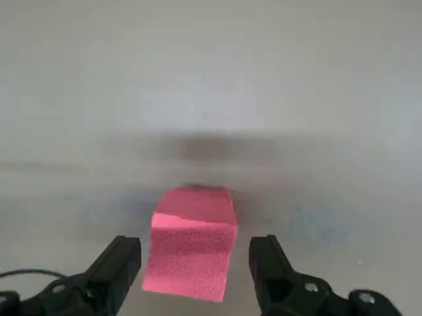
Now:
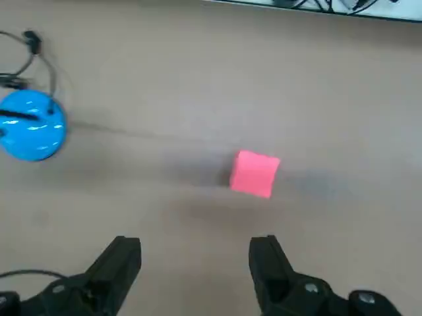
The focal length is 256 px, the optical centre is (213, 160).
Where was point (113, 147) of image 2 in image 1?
out of view
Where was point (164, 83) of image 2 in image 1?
[40, 74]
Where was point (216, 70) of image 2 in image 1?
[130, 43]
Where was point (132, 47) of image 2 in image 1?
out of view
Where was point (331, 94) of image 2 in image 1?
[335, 74]
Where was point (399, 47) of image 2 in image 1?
out of view
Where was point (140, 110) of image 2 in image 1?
[4, 124]
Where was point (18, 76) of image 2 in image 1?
out of view
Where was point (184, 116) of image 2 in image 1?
[83, 129]
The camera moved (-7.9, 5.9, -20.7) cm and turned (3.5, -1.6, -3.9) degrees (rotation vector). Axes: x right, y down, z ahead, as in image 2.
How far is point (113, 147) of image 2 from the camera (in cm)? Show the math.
Same point in image 1: out of view, so can't triangulate
Depth ≈ 50.1 cm
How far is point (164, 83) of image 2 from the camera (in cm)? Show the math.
Same point in image 1: (40, 74)
Lens distortion: small
Without the rotation = (40, 74) rotated by (-3.5, 1.6, 3.9) degrees = (59, 82)
Parallax in x = 59 − 164 = -105 px
Pixels from centre = 59 − 213 = -154 px
Depth = (focal length × move right − pixels from centre × move ahead) ÷ parallax = (256 × (-7.9) − (-154) × (-20.7)) ÷ (-105) = (-2022.4 − 3187.8) ÷ (-105) = -5210.2 ÷ (-105) = 49.6 cm
